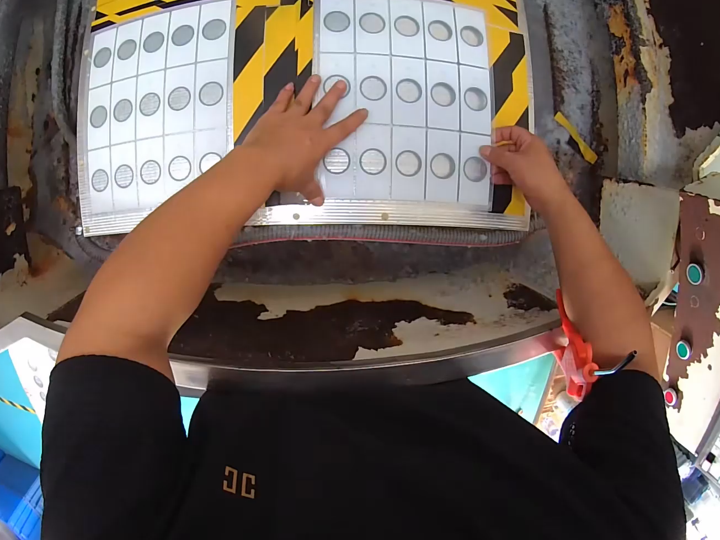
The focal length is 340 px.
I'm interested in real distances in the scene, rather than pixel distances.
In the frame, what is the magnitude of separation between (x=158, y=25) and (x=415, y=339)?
0.570 metres

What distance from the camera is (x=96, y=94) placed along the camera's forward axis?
333 mm

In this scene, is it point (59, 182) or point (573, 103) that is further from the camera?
point (573, 103)

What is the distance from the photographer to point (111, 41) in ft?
1.018

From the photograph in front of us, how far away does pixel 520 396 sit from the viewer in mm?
1522

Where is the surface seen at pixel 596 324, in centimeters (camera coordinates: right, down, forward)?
(24.5, 5.2, 28.5)

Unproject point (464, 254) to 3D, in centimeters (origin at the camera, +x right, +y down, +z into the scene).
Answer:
(21.0, -3.3, 66.3)

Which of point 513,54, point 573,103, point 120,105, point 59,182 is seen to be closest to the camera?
point 120,105

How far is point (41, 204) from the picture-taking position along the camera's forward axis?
1.644 feet

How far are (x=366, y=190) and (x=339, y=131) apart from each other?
0.090 m

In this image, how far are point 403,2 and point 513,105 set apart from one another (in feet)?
0.689

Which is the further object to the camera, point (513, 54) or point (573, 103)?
point (573, 103)

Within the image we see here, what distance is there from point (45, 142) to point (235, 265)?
0.562 m

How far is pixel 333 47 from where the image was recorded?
1.215ft

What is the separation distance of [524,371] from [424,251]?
119.1 cm

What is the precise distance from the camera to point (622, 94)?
1.450 ft

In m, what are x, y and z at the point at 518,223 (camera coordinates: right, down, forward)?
(0.237, -0.071, 0.468)

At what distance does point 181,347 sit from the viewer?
386mm

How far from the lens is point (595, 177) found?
61.6cm

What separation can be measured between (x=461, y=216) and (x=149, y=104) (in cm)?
45.6

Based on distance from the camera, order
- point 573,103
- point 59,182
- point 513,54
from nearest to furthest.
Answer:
point 513,54, point 59,182, point 573,103

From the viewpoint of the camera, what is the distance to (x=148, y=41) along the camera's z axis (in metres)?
0.326
